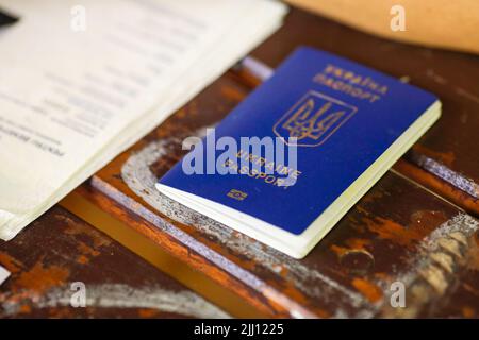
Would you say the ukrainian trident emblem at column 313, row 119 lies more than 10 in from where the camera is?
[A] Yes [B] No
A
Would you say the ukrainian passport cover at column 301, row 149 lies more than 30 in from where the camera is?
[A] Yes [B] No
B
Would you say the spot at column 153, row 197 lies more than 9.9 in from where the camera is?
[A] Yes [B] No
A
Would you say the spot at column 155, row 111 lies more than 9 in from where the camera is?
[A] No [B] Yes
B
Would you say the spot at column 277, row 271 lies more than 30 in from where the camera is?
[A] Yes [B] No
B
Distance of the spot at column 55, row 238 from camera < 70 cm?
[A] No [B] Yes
B
